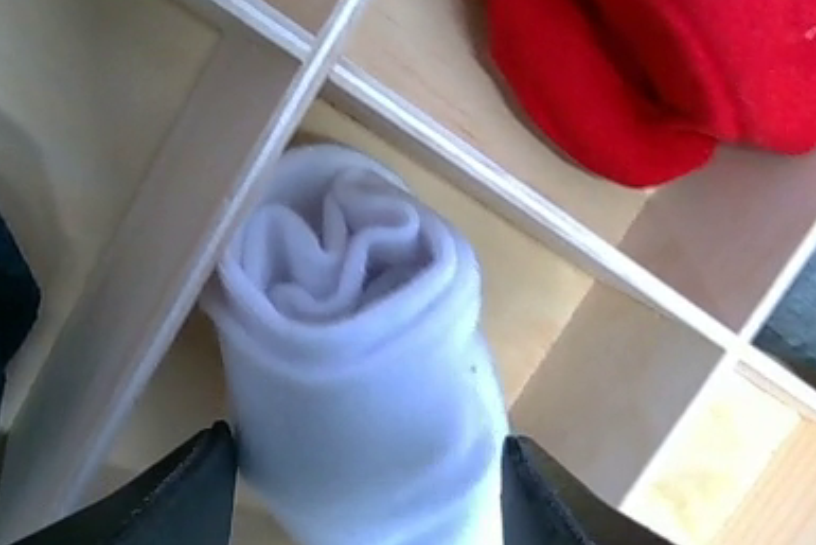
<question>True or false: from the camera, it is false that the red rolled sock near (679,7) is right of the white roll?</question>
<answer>False</answer>
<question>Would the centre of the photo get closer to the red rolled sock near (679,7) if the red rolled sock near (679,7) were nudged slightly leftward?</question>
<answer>Yes</answer>
